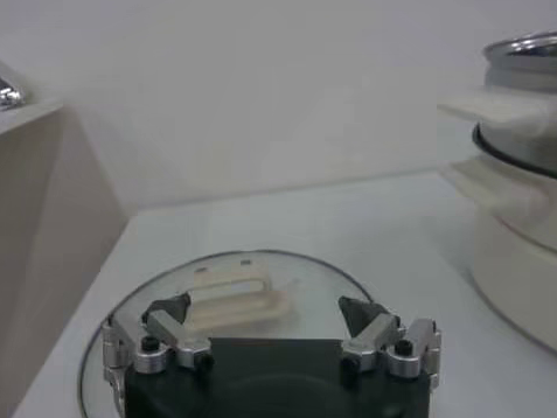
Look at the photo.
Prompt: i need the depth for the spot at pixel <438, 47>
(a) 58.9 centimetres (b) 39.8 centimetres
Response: a

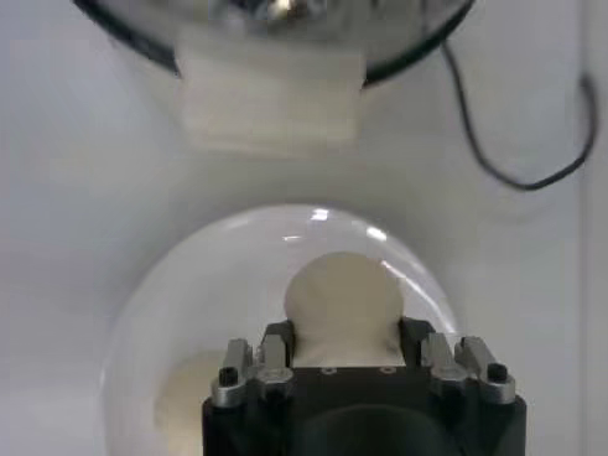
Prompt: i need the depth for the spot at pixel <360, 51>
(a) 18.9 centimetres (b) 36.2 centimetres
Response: a

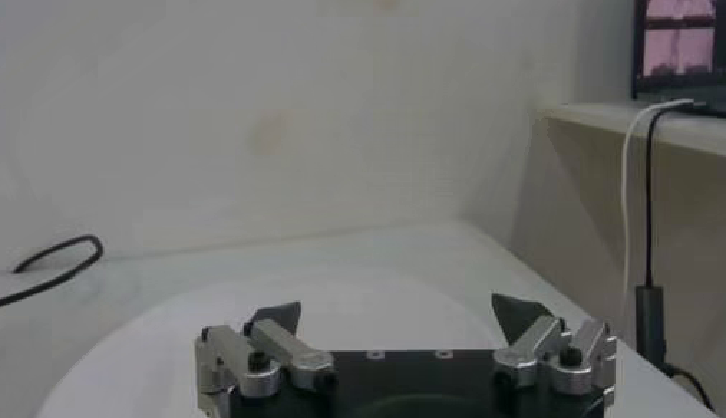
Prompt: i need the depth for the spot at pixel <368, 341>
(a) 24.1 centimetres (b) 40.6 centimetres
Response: b

